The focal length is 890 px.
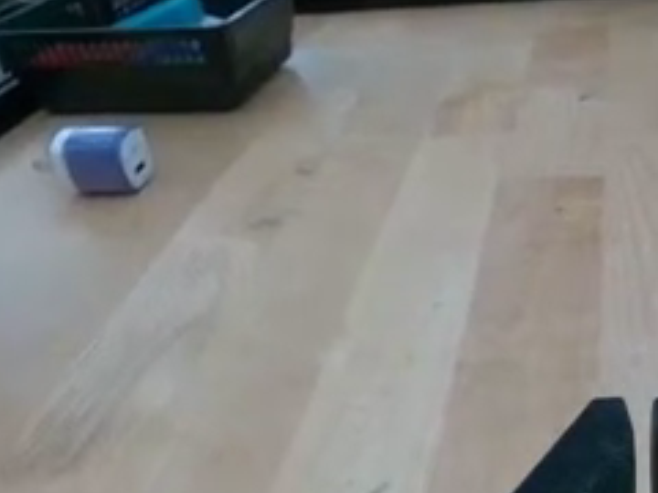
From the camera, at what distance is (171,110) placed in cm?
54.2

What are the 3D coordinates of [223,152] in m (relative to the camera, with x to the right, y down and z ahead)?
(-0.051, -0.048, 0.484)

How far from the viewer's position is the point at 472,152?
42.6cm

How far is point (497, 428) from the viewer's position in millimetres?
260

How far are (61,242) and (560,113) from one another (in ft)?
0.788

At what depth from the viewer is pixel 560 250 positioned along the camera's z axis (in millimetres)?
337

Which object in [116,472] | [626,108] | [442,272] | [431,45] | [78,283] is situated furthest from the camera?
[431,45]

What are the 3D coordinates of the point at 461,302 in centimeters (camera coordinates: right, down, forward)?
(4.8, 2.0, 32.0)

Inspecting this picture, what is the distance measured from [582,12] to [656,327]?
353mm

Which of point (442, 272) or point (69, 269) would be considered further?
point (69, 269)

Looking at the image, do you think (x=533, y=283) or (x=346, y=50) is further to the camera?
(x=346, y=50)

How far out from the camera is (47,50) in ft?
1.813

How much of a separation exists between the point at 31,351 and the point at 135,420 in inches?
2.72

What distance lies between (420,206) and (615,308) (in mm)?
115

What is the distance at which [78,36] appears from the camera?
54.0 centimetres

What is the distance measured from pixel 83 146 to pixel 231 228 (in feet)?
0.295

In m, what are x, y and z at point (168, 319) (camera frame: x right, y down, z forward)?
(-0.057, 0.027, 0.353)

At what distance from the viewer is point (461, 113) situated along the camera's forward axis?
46.8 centimetres

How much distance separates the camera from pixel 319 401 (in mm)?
290

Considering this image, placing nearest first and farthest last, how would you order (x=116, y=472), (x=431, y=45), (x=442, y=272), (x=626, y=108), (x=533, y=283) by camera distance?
1. (x=116, y=472)
2. (x=533, y=283)
3. (x=442, y=272)
4. (x=626, y=108)
5. (x=431, y=45)

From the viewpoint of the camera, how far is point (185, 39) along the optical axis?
514 mm

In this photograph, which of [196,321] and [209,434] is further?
[196,321]

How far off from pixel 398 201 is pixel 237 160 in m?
0.106
